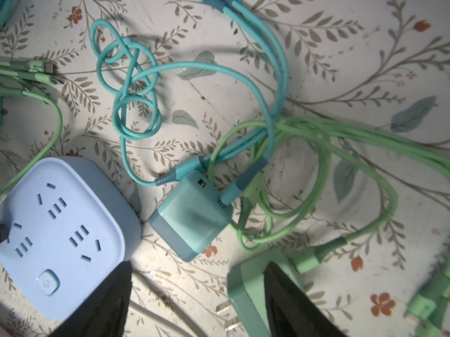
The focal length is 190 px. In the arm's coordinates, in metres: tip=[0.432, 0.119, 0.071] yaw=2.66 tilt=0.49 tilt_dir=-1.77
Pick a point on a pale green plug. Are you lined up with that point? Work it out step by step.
Pale green plug: pixel (247, 286)
Where the gripper would land: (203, 246)
Offset right in the image ≈ 0.029 m
Offset up in the image ≈ -0.025 m
Image right, in the arm's axes = (cos(yaw), sin(yaw)) = (cos(2.66), sin(2.66)) = (-0.886, 0.463)
Image up, in the arm's axes = (-sin(yaw), cos(yaw)) = (-0.463, -0.886)
Move = offset right × image right + offset up × image up = 0.029 × (-0.886, 0.463) + (-0.025) × (-0.463, -0.886) = (-0.014, 0.036) m
Goal = tip + move = (0.432, 0.119) + (-0.014, 0.036) = (0.418, 0.155) m
Distance to move = √((-0.014)² + 0.036²) = 0.039 m
Lined up (within 0.02 m)? 0.039 ≥ 0.02, so no
